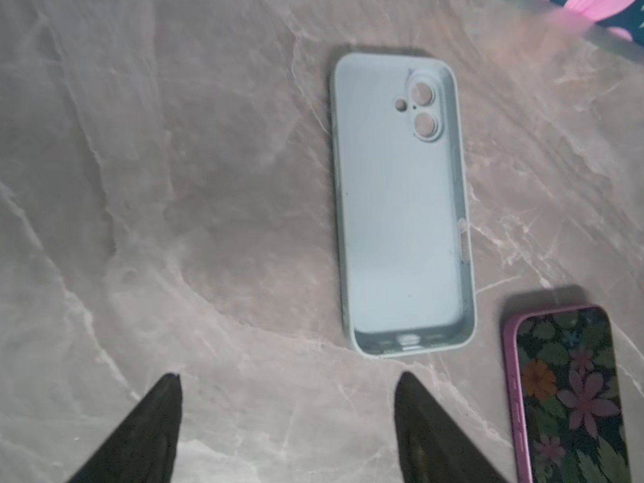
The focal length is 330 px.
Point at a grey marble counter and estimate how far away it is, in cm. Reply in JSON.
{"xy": [45, 163], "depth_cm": 14.6}
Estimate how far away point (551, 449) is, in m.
0.18
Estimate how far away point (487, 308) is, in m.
0.19
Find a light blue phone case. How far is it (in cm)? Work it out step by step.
Location: (400, 213)
Endpoints: (392, 53), (411, 354)
Apparent size = √((411 − 392)² + (354 − 53)²) = 302 px
Actual size ≈ 16.0 cm
Distance = focal length × actual size ÷ apparent size = 330 × 16.0 ÷ 302 = 17.5 cm
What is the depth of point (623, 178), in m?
0.23
